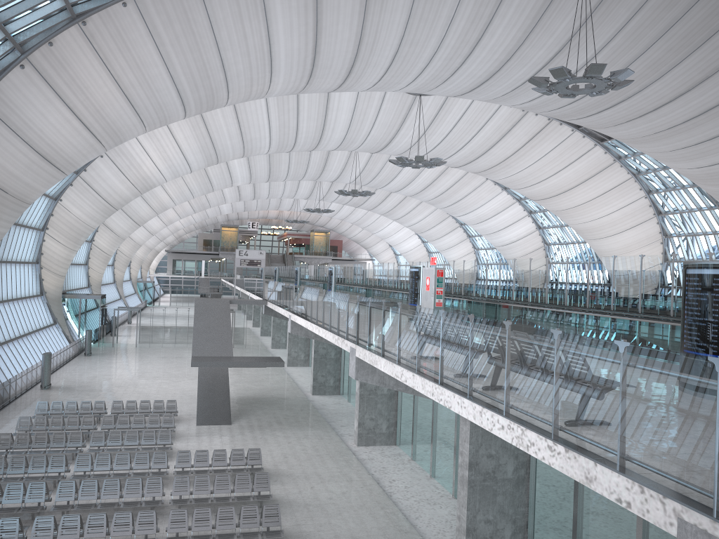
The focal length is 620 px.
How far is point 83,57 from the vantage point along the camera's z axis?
2349 cm

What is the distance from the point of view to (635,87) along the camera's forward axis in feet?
106

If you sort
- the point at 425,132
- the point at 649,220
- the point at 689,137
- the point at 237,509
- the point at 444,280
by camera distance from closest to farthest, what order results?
the point at 237,509
the point at 444,280
the point at 689,137
the point at 425,132
the point at 649,220

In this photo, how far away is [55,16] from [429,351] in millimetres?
19659

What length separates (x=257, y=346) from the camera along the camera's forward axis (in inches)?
2104

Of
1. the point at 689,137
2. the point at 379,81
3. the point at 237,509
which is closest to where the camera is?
the point at 237,509

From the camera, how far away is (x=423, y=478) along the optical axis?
66.7 ft

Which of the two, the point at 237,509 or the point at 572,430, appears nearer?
the point at 572,430

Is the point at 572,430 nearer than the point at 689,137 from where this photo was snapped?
Yes

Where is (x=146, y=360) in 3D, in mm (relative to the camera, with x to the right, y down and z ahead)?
(-14724, 6283, 43024)

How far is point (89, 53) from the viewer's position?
23470mm

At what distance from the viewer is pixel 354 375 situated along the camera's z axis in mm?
13564

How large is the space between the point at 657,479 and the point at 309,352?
3954cm

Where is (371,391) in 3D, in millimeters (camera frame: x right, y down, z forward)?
(474, 4723, 24004)

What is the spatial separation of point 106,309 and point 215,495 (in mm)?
35244

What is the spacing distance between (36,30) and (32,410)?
623 inches

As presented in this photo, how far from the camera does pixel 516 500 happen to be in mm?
14466

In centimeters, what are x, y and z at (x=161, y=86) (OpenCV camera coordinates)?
(-844, -778, 2648)

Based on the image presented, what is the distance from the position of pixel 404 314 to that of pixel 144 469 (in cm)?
1342

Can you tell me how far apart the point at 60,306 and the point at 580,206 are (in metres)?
42.5

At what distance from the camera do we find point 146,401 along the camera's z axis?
1027 inches

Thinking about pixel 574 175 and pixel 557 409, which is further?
pixel 574 175

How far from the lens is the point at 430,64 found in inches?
1208
